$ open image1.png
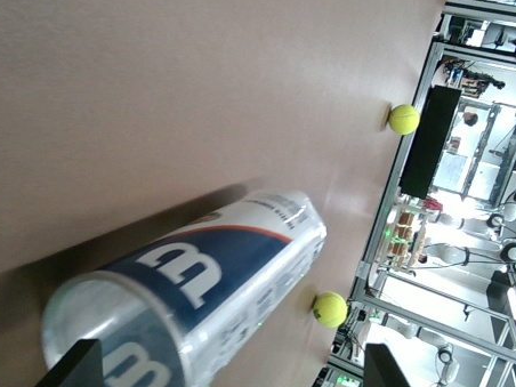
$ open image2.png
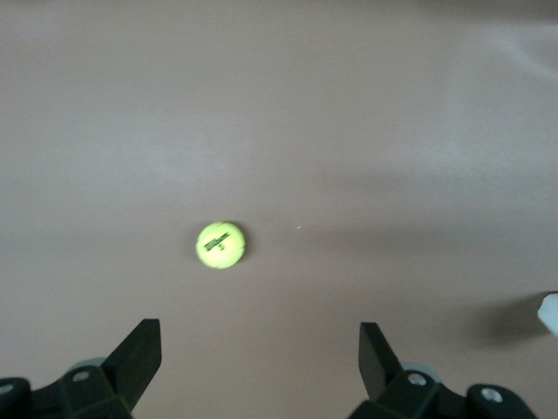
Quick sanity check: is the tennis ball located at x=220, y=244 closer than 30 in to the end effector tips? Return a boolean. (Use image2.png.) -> true
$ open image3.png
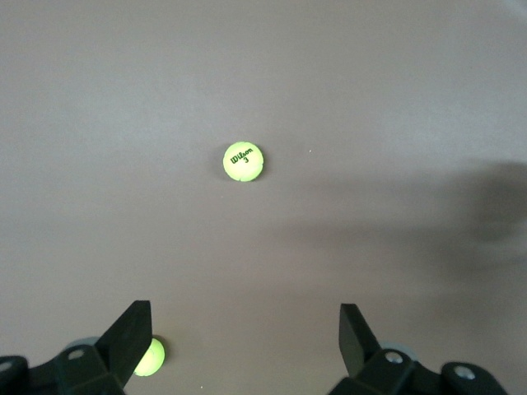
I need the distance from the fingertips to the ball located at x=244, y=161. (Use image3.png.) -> 15 in
